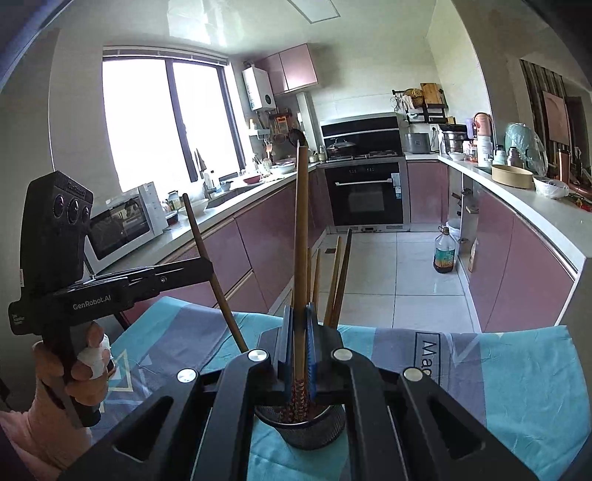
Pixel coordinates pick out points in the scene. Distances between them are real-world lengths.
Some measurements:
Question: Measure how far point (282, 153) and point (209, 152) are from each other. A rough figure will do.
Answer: around 1.0 m

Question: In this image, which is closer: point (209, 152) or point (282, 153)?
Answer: point (209, 152)

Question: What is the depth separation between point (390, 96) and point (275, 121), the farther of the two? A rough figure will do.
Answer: around 0.5 m

